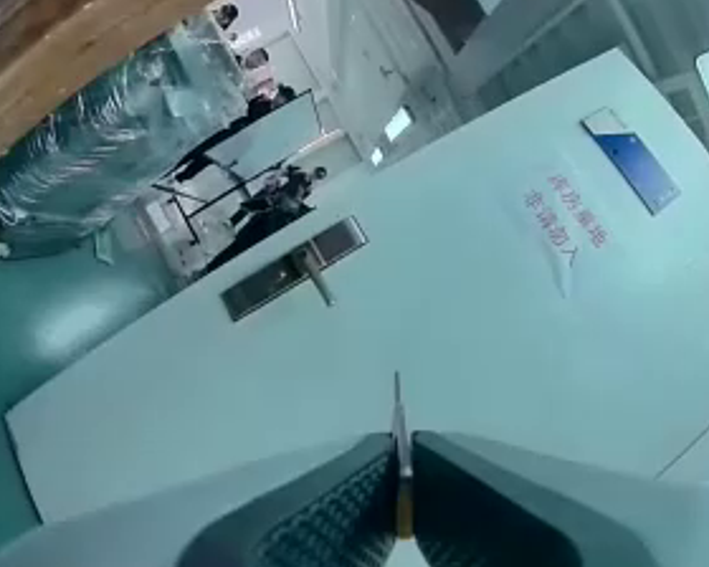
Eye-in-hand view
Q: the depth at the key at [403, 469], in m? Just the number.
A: 0.098
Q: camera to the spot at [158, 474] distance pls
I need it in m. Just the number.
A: 0.767
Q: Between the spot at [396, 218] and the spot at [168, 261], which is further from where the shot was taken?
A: spot at [168, 261]
